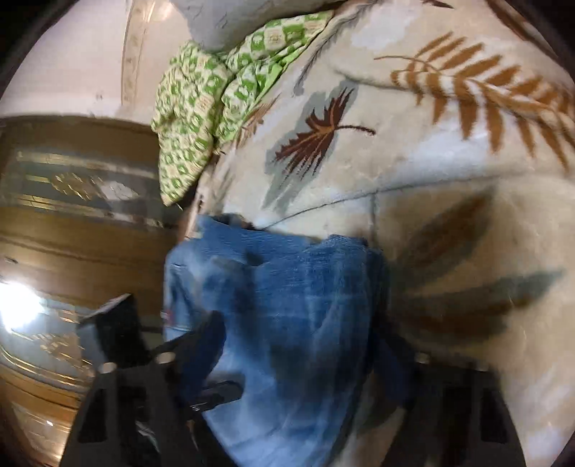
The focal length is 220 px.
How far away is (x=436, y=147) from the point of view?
0.090 metres

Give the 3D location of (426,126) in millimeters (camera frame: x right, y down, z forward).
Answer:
(78, -73, 94)

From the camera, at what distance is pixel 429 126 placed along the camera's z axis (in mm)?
93

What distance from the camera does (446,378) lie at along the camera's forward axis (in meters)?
0.053

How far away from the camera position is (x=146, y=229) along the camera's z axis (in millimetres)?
928

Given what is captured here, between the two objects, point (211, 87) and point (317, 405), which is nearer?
point (317, 405)

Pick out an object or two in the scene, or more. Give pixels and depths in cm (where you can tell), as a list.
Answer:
- pants [287, 308]
- green patterned cloth [215, 93]: 33.9 cm
- wooden panel [72, 230]

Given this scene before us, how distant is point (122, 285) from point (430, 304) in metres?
1.171

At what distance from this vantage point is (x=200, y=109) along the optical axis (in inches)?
14.02

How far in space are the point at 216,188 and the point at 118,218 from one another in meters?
0.821

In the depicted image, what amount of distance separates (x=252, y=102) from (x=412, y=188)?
363 mm

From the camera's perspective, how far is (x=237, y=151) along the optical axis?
355 millimetres

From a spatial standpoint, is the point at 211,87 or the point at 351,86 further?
the point at 211,87

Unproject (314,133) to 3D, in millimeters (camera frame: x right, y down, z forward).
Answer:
(21, -111, 183)

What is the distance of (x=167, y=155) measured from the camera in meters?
0.518

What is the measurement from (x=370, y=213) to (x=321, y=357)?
8.5 cm

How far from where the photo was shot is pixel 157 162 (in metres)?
0.957

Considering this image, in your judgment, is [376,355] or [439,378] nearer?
[439,378]
